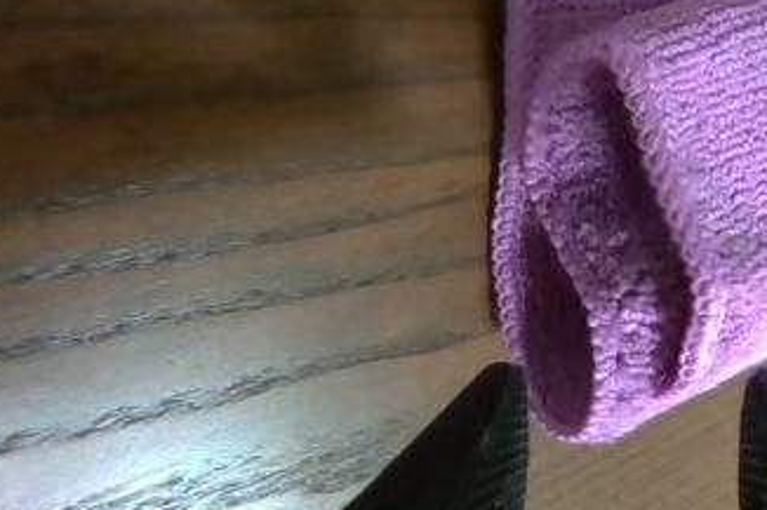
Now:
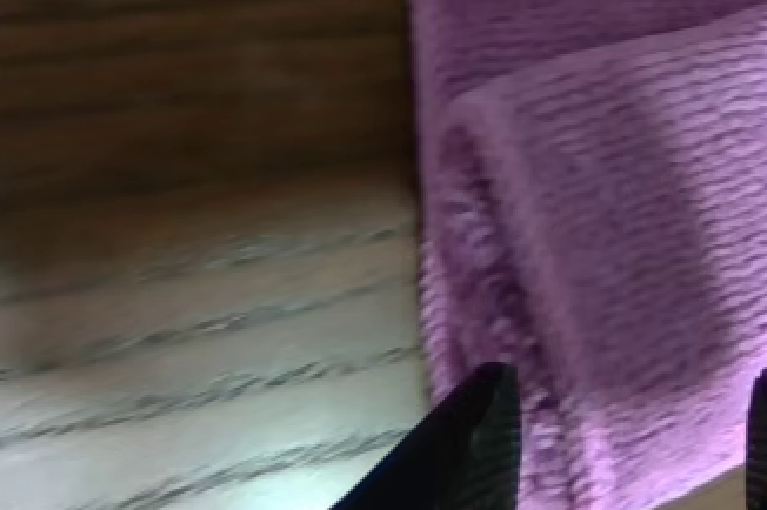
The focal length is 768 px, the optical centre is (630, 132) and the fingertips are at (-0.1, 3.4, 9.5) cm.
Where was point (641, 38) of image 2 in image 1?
out of view
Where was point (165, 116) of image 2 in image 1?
[290, 29]
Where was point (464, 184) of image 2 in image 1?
[556, 109]
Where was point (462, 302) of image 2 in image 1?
[548, 209]
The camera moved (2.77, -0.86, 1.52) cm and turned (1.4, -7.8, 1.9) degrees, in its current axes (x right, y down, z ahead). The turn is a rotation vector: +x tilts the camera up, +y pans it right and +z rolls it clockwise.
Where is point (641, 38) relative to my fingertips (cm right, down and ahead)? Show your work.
Match in image 1: out of view, so can't triangulate
Depth by eye ≈ 11.9 cm
Right of the camera = (x - centre x) × depth / focal length = (641 - 630) × 11.9 / 768 = 0.2 cm
Down from the camera = (y - centre y) × depth / focal length = (38 - 132) × 11.9 / 768 = -1.5 cm
Offset = (right, down, depth) - fingertips = (0.2, -1.5, 11.9) - (-0.1, 3.4, 9.5) = (0.3, -4.9, 2.4) cm
Between the fingers? no
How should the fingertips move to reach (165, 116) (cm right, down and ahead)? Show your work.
Match in image 1: (290, 29)
Lens distortion: small
Without the rotation = (290, 29) rotated by (-1.4, 7.8, -1.9) degrees = (407, 62)
Shift in x = 407 - 165 = 242 px
Pixels from centre = 407 - 630 = -223 px
Depth = (focal length × move right - pixels from centre × move ahead) / shift = (768 × 2.77 - (-223) × 1.52) / 242 = (2127.36 - (-338.96)) / 242 = 2466.32 / 242 = 10.2 cm
Right of the camera = (x - centre x) × depth / focal length = (165 - 630) × 10.2 / 768 = -6.2 cm
Down from the camera = (y - centre y) × depth / focal length = (116 - 132) × 10.2 / 768 = -0.2 cm
Offset = (right, down, depth) - fingertips = (-6.2, -0.2, 10.2) - (-0.1, 3.4, 9.5) = (-6.1, -3.6, 0.7) cm
Between the fingers? no
